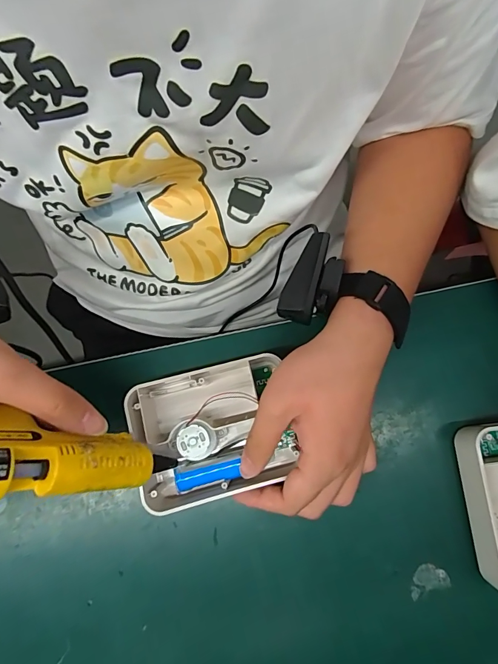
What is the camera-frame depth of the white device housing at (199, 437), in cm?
30.5
